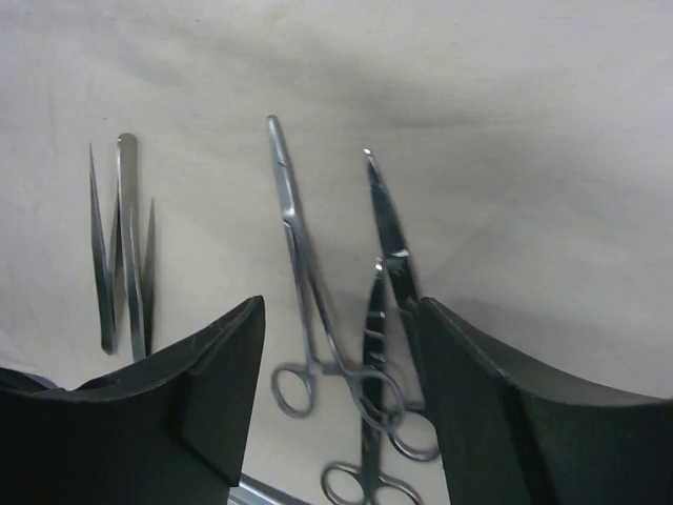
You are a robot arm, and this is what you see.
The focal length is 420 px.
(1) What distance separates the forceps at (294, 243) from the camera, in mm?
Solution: 180 mm
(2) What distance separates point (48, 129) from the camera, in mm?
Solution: 219 mm
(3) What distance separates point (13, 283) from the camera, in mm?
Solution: 269 mm
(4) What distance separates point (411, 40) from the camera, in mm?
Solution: 141 mm
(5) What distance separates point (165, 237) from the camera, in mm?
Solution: 208 mm
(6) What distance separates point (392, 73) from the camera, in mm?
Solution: 147 mm
